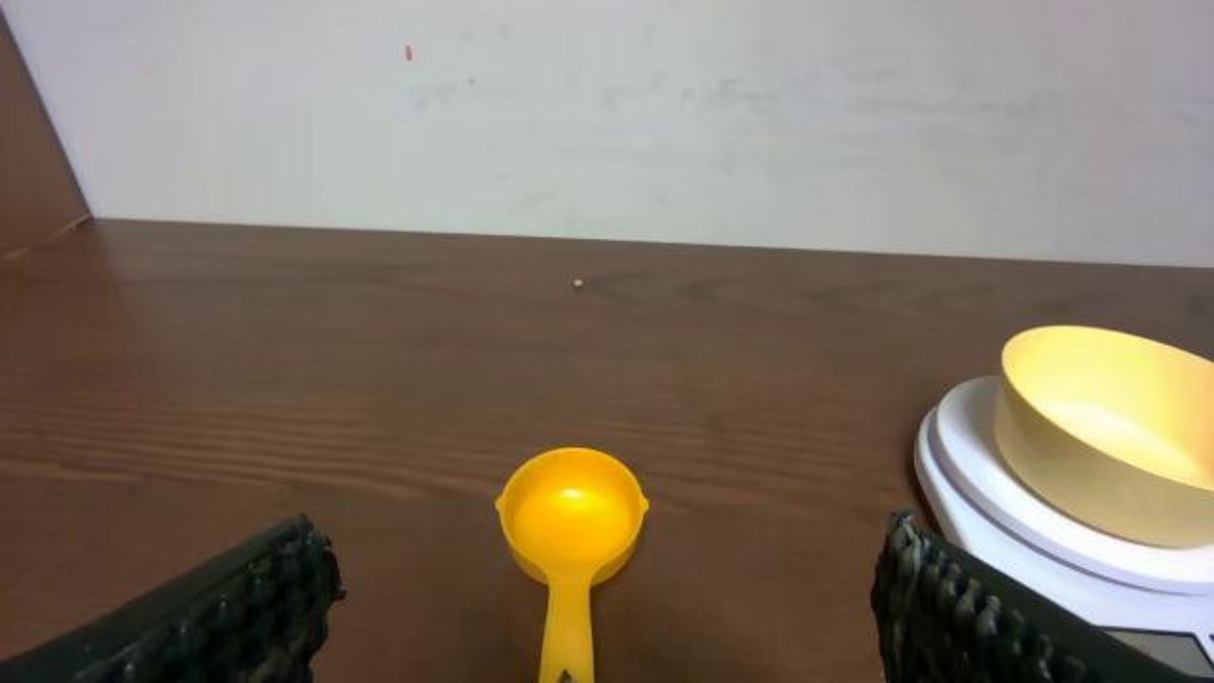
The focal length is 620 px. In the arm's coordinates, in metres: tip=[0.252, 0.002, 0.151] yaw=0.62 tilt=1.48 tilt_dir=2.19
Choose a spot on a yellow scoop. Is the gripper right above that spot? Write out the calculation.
Yellow scoop: at (571, 503)
Going straight down, the gripper lands: below the picture
Gap right in the picture ≈ -0.015 m
Gap up in the picture ≈ 0.152 m
Picture right, in the arm's axes = (cos(yaw), sin(yaw)) = (cos(0.62), sin(0.62)) = (0.814, 0.581)
Picture up, in the arm's axes = (-sin(yaw), cos(yaw)) = (-0.581, 0.814)
Move = gap right · picture right + gap up · picture up = -0.015 · (0.814, 0.581) + 0.152 · (-0.581, 0.814) = (-0.101, 0.115) m
Goal = tip + move = (0.252, 0.002) + (-0.101, 0.115) = (0.151, 0.117) m
Distance to move = √((-0.101)² + 0.115²) = 0.153 m
Lined up (within 0.02 m)? 0.153 ≥ 0.02, so no
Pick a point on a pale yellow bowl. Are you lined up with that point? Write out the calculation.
Pale yellow bowl: at (1106, 397)
Going straight down, the gripper lands: below the picture
Gap right in the picture ≈ 0.260 m
Gap up in the picture ≈ 0.193 m
Picture right, in the arm's axes = (cos(yaw), sin(yaw)) = (cos(0.62), sin(0.62)) = (0.814, 0.581)
Picture up, in the arm's axes = (-sin(yaw), cos(yaw)) = (-0.581, 0.814)
Move = gap right · picture right + gap up · picture up = 0.260 · (0.814, 0.581) + 0.193 · (-0.581, 0.814) = (0.100, 0.308) m
Goal = tip + move = (0.252, 0.002) + (0.100, 0.308) = (0.352, 0.310) m
Distance to move = √(0.100² + 0.308²) = 0.324 m
Lined up (within 0.02 m)? 0.324 ≥ 0.02, so no
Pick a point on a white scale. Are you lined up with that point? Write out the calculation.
White scale: at (1135, 587)
Going straight down, the gripper lands: below the picture
Gap right in the picture ≈ 0.224 m
Gap up in the picture ≈ 0.102 m
Picture right, in the arm's axes = (cos(yaw), sin(yaw)) = (cos(0.62), sin(0.62)) = (0.814, 0.581)
Picture up, in the arm's axes = (-sin(yaw), cos(yaw)) = (-0.581, 0.814)
Move = gap right · picture right + gap up · picture up = 0.224 · (0.814, 0.581) + 0.102 · (-0.581, 0.814) = (0.123, 0.213) m
Goal = tip + move = (0.252, 0.002) + (0.123, 0.213) = (0.375, 0.215) m
Distance to move = √(0.123² + 0.213²) = 0.246 m
Lined up (within 0.02 m)? 0.246 ≥ 0.02, so no
